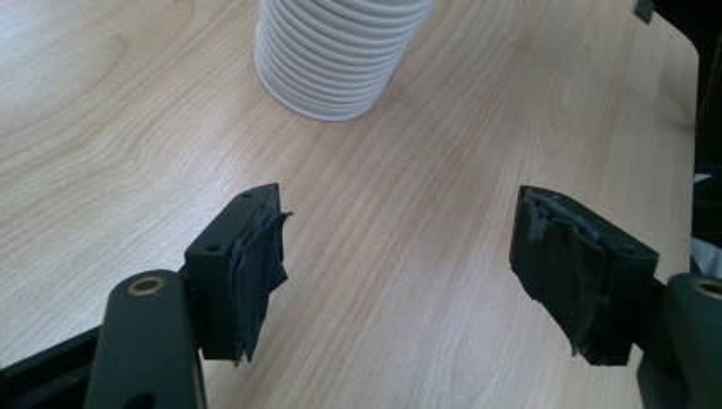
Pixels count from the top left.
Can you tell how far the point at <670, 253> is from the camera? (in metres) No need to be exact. approximately 0.25 metres
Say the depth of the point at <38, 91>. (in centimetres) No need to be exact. approximately 15 centimetres
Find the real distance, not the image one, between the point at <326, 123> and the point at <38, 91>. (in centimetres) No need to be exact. approximately 12 centimetres
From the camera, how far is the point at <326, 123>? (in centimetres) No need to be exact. approximately 20 centimetres
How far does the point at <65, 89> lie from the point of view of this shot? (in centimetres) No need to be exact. approximately 16 centimetres
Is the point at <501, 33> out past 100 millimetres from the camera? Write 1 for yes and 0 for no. 1
